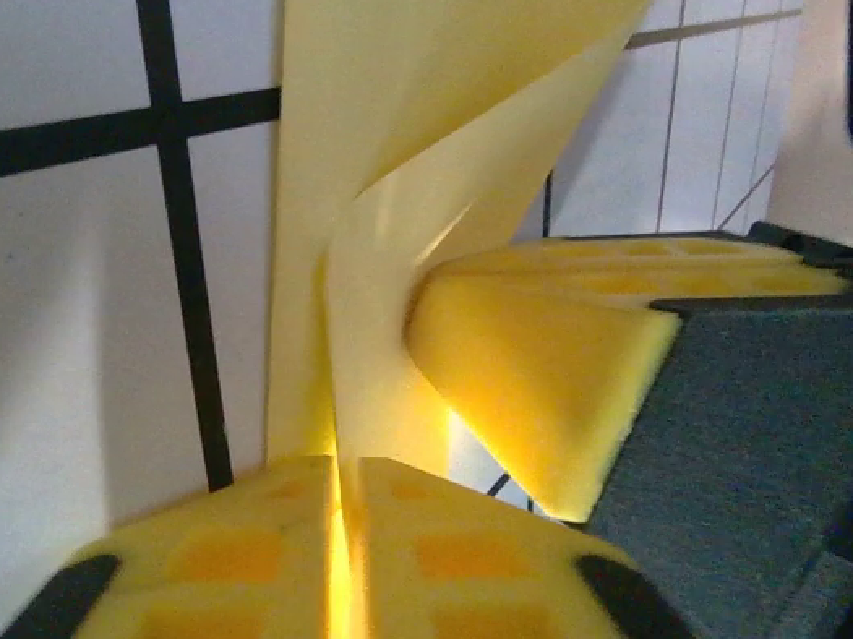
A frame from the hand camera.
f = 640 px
The Euclidean distance from the gripper fingertips to the yellow paper located at column 459, row 21 is 73 mm.
